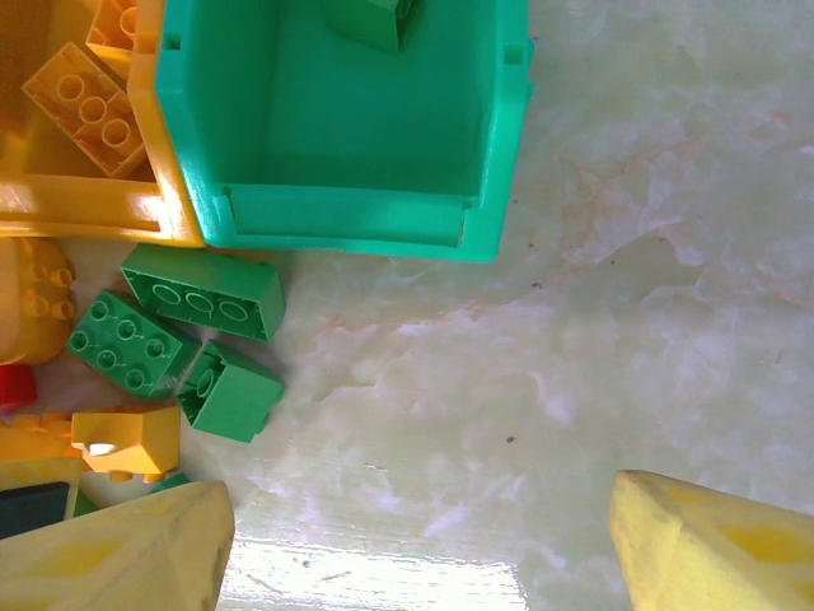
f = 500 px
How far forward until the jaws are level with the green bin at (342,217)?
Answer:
approximately 4.9 inches
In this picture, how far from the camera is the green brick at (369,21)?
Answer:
approximately 8.8 inches
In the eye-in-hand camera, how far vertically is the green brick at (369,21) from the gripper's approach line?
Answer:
3.8 inches up
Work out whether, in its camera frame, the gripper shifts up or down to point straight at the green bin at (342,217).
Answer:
up
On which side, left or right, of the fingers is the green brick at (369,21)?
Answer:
left
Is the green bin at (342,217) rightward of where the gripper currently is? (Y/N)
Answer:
N
